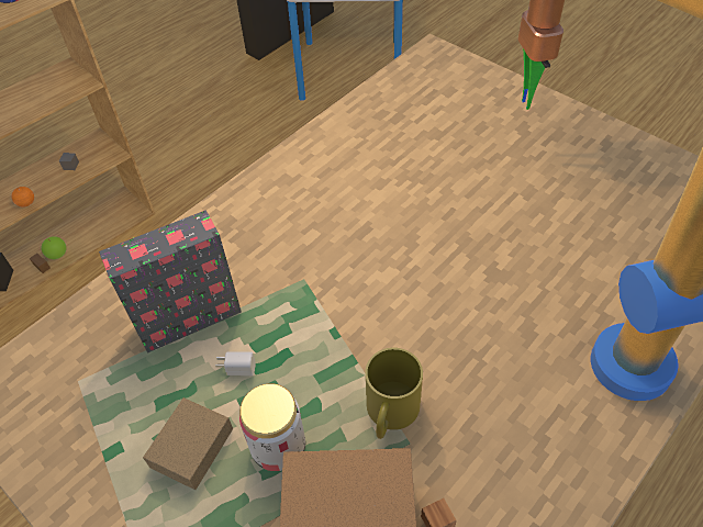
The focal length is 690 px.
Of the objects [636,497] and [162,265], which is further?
[636,497]

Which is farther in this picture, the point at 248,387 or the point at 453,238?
the point at 453,238

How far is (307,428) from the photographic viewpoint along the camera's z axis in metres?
1.01

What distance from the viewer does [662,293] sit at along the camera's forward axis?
0.86m

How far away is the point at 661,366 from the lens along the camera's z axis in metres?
1.02

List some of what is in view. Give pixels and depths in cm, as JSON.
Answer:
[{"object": "jar", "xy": [271, 425], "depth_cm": 88.9}, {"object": "plug", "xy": [238, 363], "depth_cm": 104.6}, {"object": "box", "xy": [188, 443], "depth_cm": 96.6}]

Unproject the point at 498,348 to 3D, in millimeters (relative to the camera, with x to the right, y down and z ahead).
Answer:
(232, 134, 1089)

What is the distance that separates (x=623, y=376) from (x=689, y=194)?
341 millimetres

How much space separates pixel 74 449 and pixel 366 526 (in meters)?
0.46

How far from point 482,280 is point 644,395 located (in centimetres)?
31.0

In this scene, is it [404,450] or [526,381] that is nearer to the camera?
[404,450]

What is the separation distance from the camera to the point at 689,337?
1.09 meters

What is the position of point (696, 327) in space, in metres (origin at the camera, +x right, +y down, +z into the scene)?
(0.551, 0.103, 1.099)

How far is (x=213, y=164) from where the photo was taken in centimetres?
255.4

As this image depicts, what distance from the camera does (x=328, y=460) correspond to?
34.85 inches

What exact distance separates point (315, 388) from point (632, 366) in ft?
1.53

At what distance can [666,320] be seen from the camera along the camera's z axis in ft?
2.85

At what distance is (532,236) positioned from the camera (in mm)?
1229
